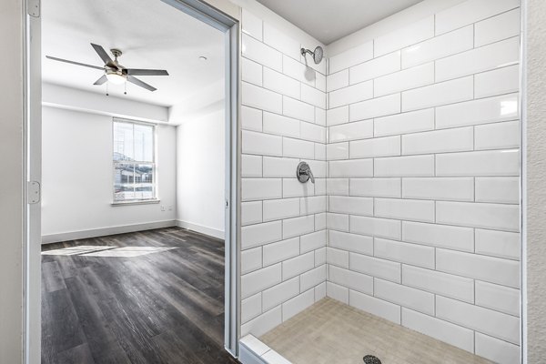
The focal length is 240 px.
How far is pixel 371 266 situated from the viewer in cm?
164

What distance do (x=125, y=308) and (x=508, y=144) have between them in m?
2.83

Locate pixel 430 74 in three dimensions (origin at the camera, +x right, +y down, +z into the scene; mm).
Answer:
(933, -637, 1416)

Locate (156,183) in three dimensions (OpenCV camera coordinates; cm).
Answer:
(-260, 3, 537)

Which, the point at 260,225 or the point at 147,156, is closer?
the point at 260,225

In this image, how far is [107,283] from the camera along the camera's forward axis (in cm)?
253

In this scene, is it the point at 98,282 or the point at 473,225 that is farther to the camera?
the point at 98,282

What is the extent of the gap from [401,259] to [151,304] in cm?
204

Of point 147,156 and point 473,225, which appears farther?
point 147,156

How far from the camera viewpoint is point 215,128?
443cm

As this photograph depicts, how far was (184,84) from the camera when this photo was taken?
3.96 m

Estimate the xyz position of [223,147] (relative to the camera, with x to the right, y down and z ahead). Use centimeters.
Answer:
(-87, -60, 420)

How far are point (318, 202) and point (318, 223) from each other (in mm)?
160

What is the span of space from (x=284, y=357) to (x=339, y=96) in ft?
5.68

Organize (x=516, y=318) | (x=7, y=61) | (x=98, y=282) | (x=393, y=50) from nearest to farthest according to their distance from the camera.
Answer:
(x=7, y=61) → (x=516, y=318) → (x=393, y=50) → (x=98, y=282)

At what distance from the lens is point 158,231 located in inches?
198

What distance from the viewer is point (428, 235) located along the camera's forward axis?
142 cm

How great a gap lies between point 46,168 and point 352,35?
5.06 meters

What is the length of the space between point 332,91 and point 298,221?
1046mm

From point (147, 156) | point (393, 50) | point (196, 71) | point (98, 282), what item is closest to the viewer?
point (393, 50)

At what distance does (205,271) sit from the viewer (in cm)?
285

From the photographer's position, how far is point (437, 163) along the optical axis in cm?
139

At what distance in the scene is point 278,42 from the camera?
156 cm
